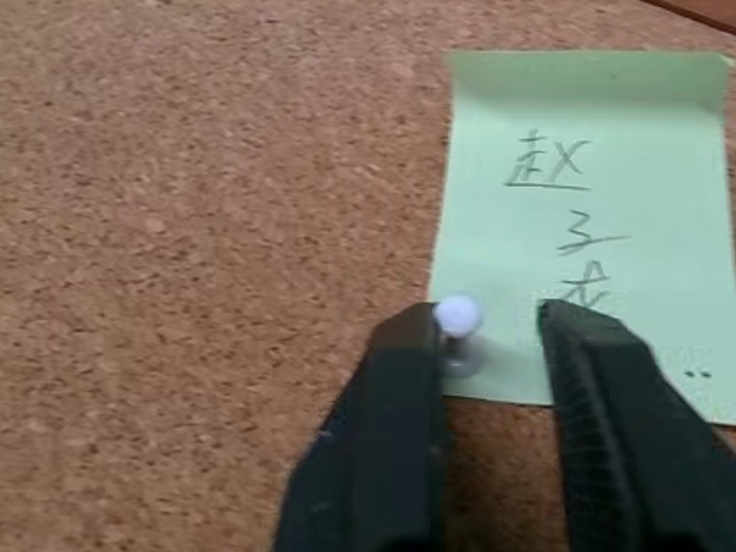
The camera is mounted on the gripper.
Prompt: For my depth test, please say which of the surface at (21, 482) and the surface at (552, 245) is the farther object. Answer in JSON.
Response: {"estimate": "surface at (552, 245)"}

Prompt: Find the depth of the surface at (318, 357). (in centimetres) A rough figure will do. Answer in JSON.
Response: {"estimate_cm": 10}

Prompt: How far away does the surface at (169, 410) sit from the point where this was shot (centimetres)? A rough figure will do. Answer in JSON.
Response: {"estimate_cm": 10}

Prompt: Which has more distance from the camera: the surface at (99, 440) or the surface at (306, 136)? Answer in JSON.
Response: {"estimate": "surface at (306, 136)"}

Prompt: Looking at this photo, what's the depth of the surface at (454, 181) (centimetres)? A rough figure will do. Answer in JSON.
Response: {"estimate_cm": 13}

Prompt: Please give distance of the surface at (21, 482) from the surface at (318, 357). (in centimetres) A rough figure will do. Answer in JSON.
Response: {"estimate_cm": 4}

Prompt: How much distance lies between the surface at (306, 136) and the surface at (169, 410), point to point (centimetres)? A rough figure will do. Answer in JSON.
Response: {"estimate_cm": 6}

